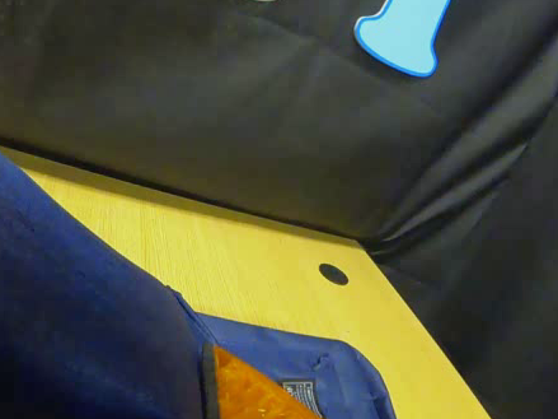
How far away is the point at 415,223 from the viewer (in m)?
0.766

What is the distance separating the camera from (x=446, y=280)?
914mm

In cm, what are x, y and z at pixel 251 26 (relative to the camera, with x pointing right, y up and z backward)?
(-2.5, 24.0, -42.9)

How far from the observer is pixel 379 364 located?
1.526ft

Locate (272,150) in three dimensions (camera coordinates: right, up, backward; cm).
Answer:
(-0.8, 9.1, -55.4)

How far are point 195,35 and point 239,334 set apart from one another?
1.188ft

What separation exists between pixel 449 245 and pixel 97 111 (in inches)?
29.89

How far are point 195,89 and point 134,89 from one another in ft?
0.241

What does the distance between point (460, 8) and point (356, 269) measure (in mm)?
509

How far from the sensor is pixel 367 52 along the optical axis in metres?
0.508

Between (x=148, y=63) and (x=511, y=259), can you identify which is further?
(x=511, y=259)

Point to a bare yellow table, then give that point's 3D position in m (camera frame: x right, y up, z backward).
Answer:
(261, 270), at (-0.022, -0.091, -0.530)

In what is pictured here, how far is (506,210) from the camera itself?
2.682 feet

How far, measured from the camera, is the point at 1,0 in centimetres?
29.9

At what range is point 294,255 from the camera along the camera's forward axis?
2.016ft

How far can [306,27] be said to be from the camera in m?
0.455

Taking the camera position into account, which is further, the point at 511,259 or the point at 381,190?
the point at 511,259

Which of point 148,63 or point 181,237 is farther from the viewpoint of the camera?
point 181,237
